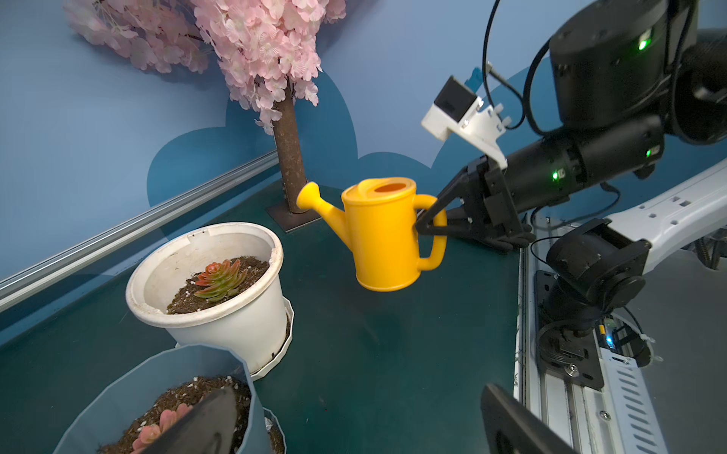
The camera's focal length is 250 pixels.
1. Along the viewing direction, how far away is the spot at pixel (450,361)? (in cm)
Its depth is about 34.9 cm.
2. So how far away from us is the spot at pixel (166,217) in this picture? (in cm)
I'd say 52.6 cm.
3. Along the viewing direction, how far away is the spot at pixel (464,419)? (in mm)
297 mm from the camera.
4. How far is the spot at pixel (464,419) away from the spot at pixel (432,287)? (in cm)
Approximately 19.3 cm.
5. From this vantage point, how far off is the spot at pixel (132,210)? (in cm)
Maybe 51.2 cm.
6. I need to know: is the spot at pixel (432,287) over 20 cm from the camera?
Yep.
